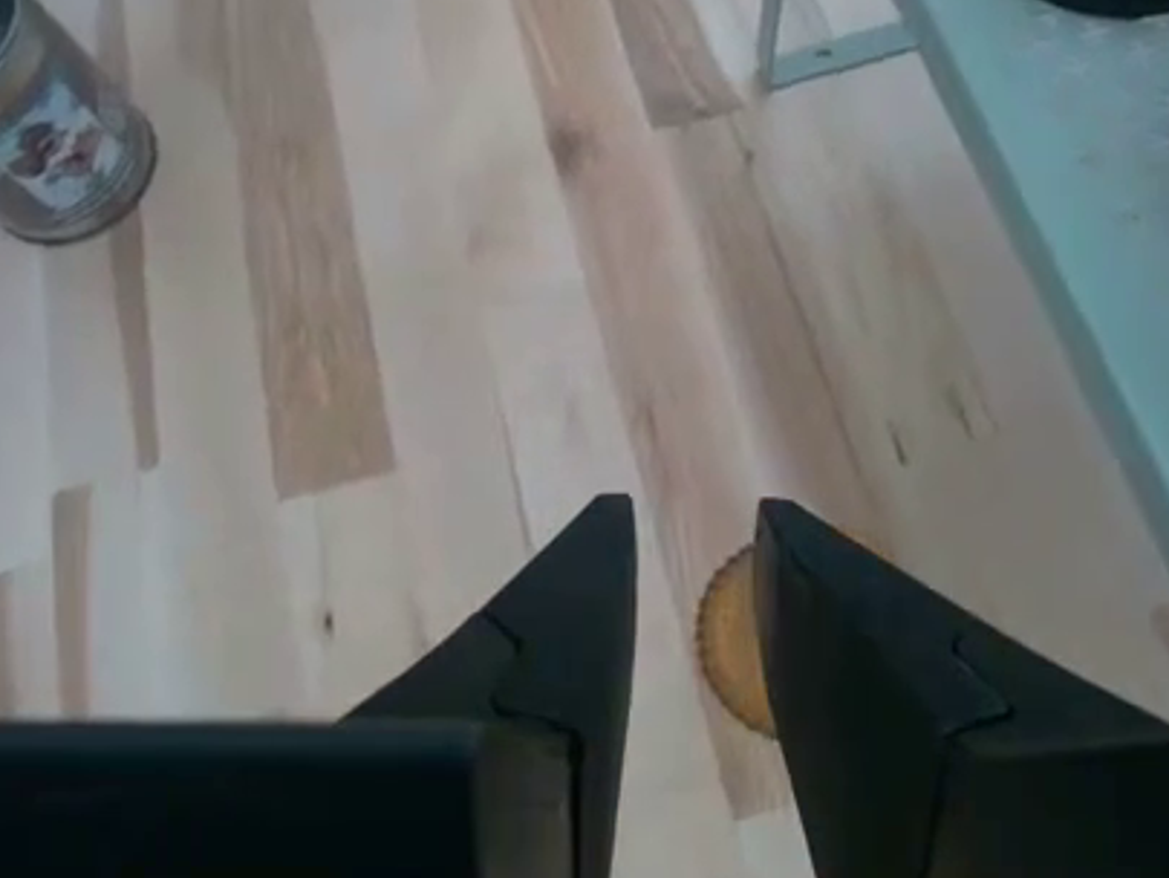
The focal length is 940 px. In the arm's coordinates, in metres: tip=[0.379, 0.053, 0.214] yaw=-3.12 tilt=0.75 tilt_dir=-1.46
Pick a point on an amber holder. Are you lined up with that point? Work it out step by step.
Amber holder: pixel (728, 636)
Where the gripper would land if lowered vertically: (693, 677)
Gap right in the image ≈ 0.013 m
Gap up in the image ≈ 0.014 m
Image right, in the arm's axes = (cos(yaw), sin(yaw)) = (cos(-3.12), sin(-3.12)) = (-1.000, -0.022)
Image up, in the arm's axes = (-sin(yaw), cos(yaw)) = (0.022, -1.000)
Move = gap right · image right + gap up · image up = 0.013 · (-1.000, -0.022) + 0.014 · (0.022, -1.000) = (-0.013, -0.014) m
Goal = tip + move = (0.379, 0.053) + (-0.013, -0.014) = (0.366, 0.039) m
Length of the move = √((-0.013)² + (-0.014)²) = 0.019 m
Lined up (within 0.02 m)? 0.019 < 0.02, so yes
